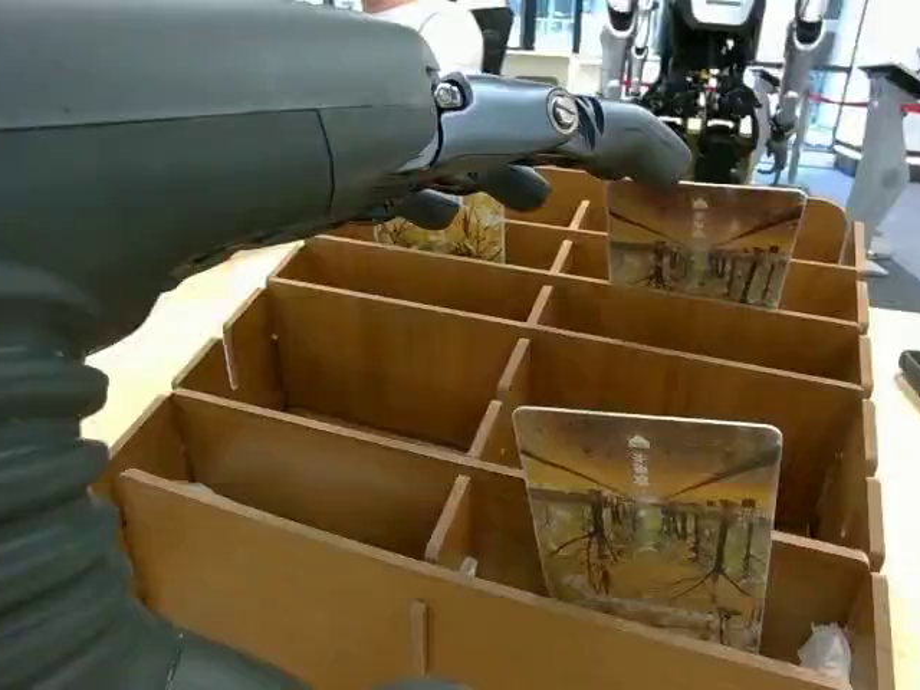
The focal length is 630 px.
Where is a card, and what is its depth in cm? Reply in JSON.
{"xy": [650, 488], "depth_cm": 12.7}
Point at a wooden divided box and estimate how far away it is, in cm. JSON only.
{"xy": [312, 482], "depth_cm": 17.7}
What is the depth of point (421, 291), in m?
0.218
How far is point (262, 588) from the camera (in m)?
0.161
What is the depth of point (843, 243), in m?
0.214
